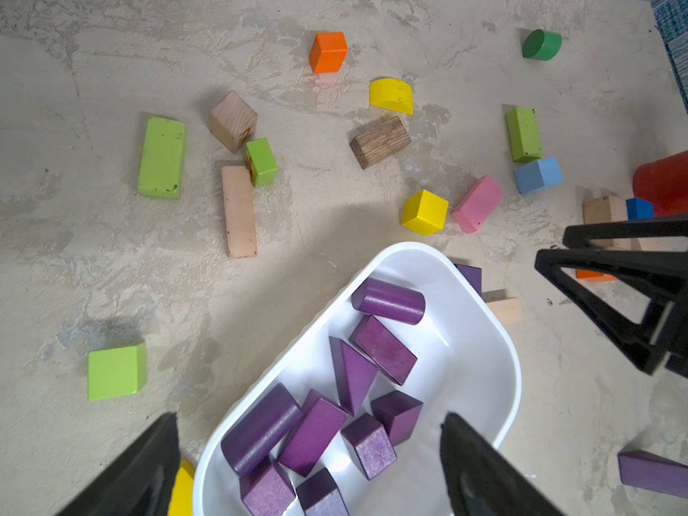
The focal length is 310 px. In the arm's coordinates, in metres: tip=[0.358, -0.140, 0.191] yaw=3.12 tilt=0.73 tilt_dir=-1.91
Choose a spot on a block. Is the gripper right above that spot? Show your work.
Block: pixel (160, 174)
Spot straight below the gripper: (267, 374)
Gap right in the image ≈ -0.082 m
Gap up in the image ≈ 0.138 m
Image right, in the arm's axes = (cos(yaw), sin(yaw)) = (cos(3.12), sin(3.12)) = (-1.000, 0.022)
Image up, in the arm's axes = (-sin(yaw), cos(yaw)) = (-0.022, -1.000)
Move = gap right · image right + gap up · image up = -0.082 · (-1.000, 0.022) + 0.138 · (-0.022, -1.000) = (0.079, -0.140) m
New position = tip + move = (0.358, -0.140) + (0.079, -0.140) = (0.437, -0.280) m
Distance to move = √(0.079² + (-0.140)²) = 0.161 m
Lined up (within 0.02 m)? 0.161 ≥ 0.02, so no
